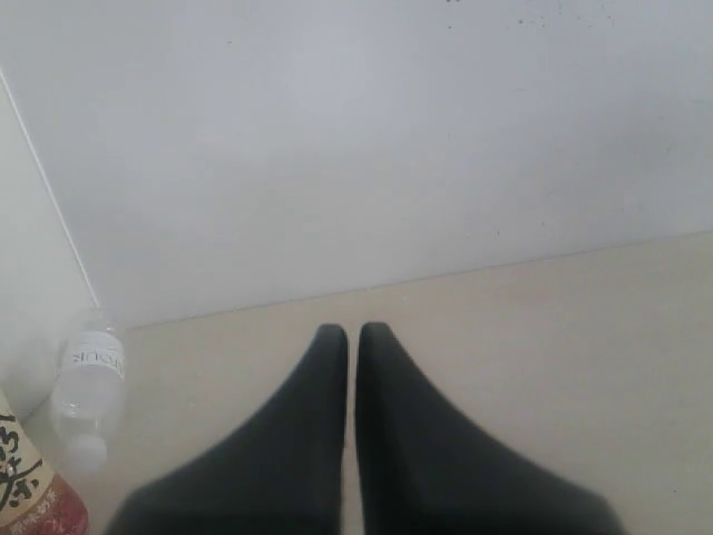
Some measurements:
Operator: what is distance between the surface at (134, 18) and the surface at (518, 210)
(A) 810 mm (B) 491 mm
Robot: B
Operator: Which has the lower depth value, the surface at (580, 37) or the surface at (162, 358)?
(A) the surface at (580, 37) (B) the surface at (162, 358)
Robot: A
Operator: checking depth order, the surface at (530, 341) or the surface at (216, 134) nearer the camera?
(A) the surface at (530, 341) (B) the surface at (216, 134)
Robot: A
